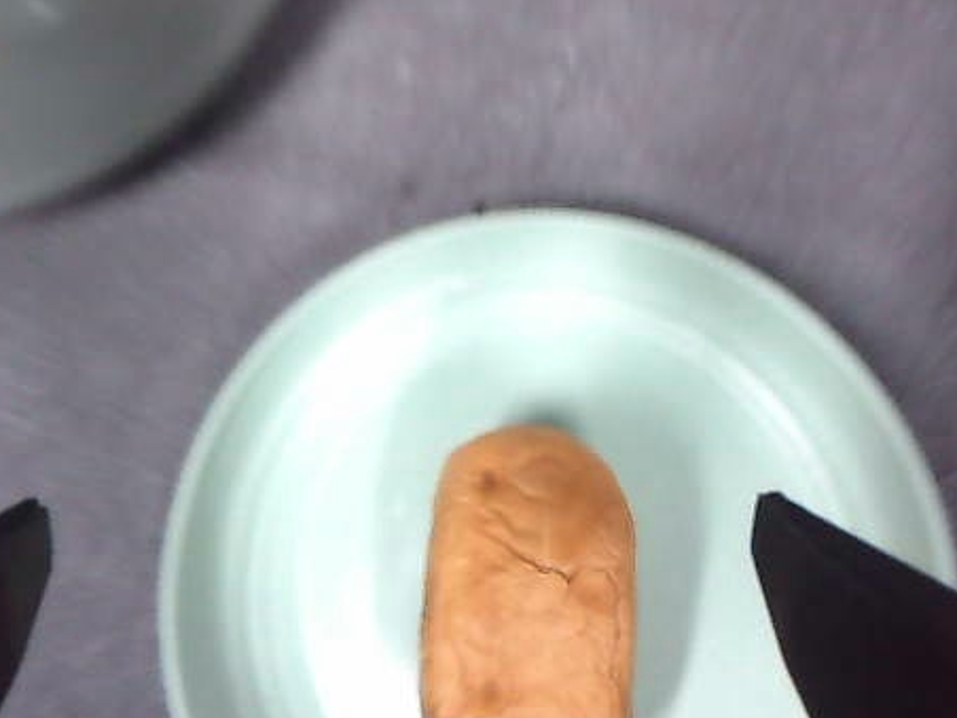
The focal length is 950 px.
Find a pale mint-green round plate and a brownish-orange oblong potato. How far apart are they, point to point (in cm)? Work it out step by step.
Pale mint-green round plate: pixel (621, 331), depth ≈ 26.9 cm
Brownish-orange oblong potato: pixel (526, 627), depth ≈ 21.3 cm
Offset in the image plane ≈ 7.2 cm
Depth offset = 26.9 - 21.3 = 5.6 cm
Distance = √(offset in the image plane² + depth offset²) = √(7.2² + 5.6²) = 9.1 cm
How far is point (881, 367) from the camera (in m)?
0.262
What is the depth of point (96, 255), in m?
0.322
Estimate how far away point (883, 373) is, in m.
0.261
